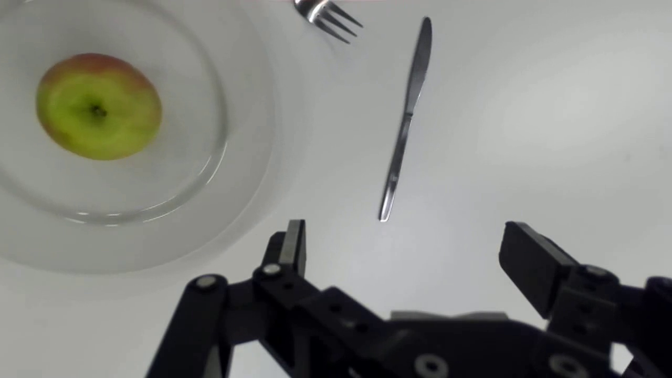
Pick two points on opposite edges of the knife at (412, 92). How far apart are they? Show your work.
Physical size: about 20.8 cm
Opposite edges: (381, 221), (430, 20)
Size in pixels = sqrt((430 - 381)^2 + (221 - 20)^2) = 207 px
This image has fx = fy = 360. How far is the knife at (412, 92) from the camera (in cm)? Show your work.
Distance = focal length * physical size / size in pixels = 360 * 20.8 / 207 = 36.2 cm
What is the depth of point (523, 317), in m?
0.52
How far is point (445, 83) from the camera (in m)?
0.37
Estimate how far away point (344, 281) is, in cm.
40.2
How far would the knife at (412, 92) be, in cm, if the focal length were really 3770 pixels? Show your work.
Distance = focal length * physical size / size in pixels = 3770 * 20.8 / 207 = 378.8 cm
